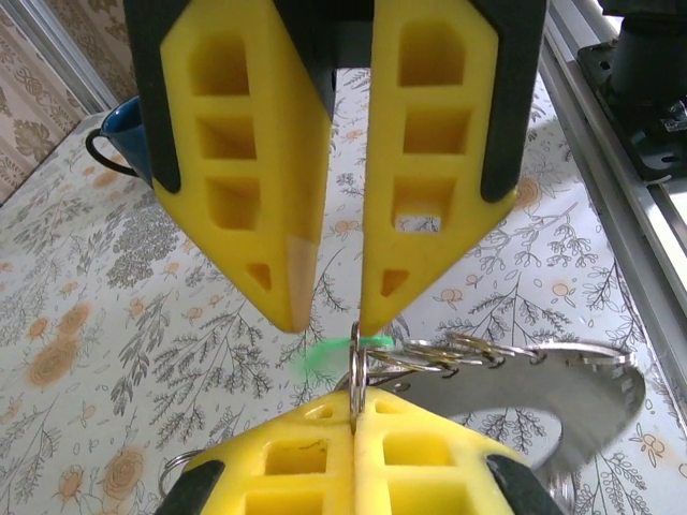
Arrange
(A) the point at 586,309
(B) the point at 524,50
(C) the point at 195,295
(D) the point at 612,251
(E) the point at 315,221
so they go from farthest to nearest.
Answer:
(C) the point at 195,295 > (D) the point at 612,251 > (A) the point at 586,309 > (E) the point at 315,221 > (B) the point at 524,50

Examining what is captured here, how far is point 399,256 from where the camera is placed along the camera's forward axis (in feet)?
0.245

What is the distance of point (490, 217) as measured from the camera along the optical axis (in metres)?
0.071

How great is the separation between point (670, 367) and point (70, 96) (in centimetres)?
88.5

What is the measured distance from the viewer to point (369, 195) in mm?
72

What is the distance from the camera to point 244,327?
0.313m

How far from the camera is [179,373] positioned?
0.301m

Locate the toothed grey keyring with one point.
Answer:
[559, 392]

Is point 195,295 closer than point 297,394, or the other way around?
point 297,394

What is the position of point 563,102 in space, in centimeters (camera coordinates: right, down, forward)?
(20.1, -14.5, 38.6)

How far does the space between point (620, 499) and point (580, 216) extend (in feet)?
0.590

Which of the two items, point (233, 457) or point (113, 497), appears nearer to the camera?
point (233, 457)

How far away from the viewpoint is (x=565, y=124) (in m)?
0.365

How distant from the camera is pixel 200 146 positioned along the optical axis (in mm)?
74

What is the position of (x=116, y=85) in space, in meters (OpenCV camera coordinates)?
(-0.415, -0.311, 0.744)

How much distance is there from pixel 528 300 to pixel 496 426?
0.083m

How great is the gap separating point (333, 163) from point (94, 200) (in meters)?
0.312

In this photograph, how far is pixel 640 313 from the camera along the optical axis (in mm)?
239
